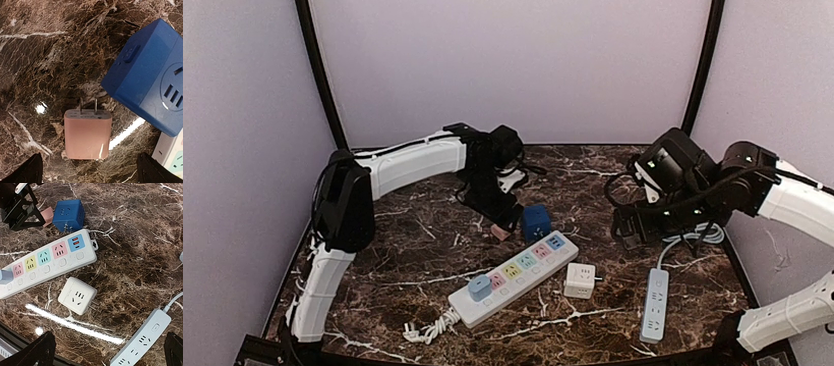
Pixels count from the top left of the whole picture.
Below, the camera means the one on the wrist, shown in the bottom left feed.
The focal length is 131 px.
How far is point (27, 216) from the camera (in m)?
0.194
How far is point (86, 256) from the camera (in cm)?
27.1
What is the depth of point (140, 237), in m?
0.304
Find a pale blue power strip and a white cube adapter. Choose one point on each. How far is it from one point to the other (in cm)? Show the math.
Pale blue power strip: at (142, 343), depth ~ 24.9 cm
White cube adapter: at (77, 295), depth ~ 23.5 cm
Difference across the image ~ 16.8 cm
Depth difference = 24.9 - 23.5 = 1.4 cm
Total distance = sqrt(difference across the image**2 + depth difference**2) = sqrt(16.8**2 + 1.4**2) = 16.9 cm
